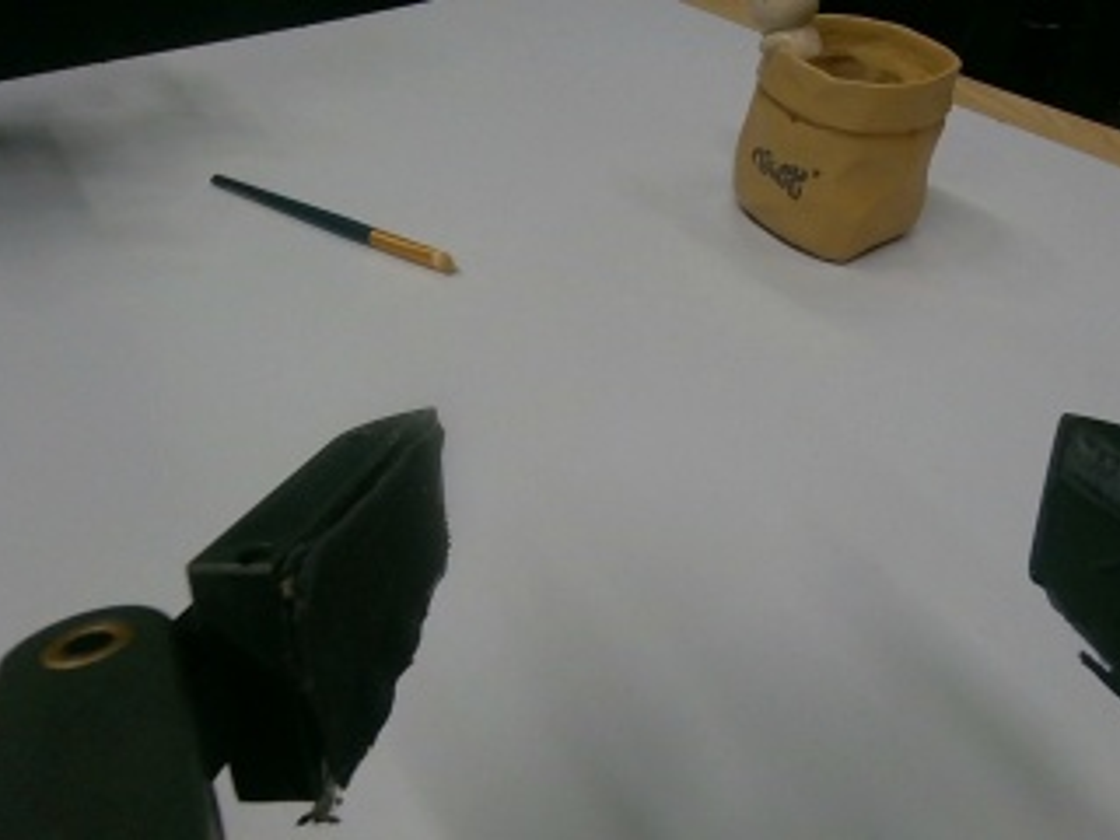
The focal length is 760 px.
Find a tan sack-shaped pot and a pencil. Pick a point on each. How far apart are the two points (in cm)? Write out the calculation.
Tan sack-shaped pot: at (848, 110), depth ≈ 27.9 cm
Pencil: at (334, 222), depth ≈ 33.7 cm
Offset across the image ≈ 21.6 cm
Depth offset = 33.7 - 27.9 = 5.8 cm
Straight-line distance = sqrt(offset across the image^2 + depth offset^2) = sqrt(21.6^2 + 5.8^2) = 22.4 cm
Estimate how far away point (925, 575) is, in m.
0.215
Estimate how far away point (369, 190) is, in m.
0.365
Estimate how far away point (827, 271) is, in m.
0.322
